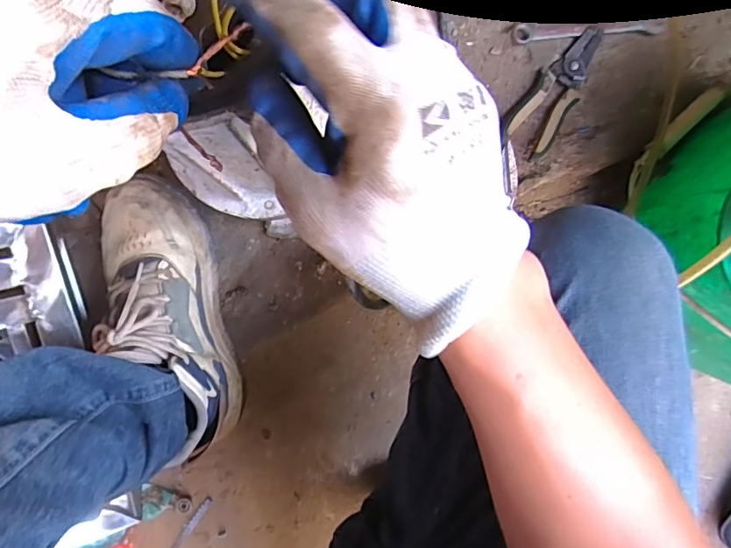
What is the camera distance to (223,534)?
0.626m

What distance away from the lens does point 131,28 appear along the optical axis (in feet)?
0.545

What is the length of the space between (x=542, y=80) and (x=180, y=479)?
0.644 m

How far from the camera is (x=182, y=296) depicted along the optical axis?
47.0 centimetres

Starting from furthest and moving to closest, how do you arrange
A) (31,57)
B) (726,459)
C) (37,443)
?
(726,459) > (37,443) > (31,57)

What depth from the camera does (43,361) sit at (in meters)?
0.340

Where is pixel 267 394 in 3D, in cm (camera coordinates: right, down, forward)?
(-12.3, 15.2, 62.8)

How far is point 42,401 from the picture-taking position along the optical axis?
0.335m

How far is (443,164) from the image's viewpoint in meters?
0.166

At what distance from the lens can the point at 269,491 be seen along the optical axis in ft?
2.063

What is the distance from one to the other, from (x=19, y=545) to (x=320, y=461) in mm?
405

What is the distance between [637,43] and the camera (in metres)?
0.576

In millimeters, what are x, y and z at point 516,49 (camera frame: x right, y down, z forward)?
(176, -261, 580)

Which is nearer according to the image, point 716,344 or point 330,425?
point 716,344

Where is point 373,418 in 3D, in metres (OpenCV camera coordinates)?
(0.010, 0.183, 0.629)

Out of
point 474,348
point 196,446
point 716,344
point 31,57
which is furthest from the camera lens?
point 716,344

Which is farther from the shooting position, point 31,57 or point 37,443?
point 37,443

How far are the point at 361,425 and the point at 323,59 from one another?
53.7 cm

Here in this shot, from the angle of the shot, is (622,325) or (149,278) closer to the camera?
(622,325)

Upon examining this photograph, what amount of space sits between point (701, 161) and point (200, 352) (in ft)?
1.729

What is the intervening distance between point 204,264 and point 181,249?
0.114 ft

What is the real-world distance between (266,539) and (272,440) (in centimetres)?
12.4

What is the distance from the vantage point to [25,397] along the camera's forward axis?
326 mm
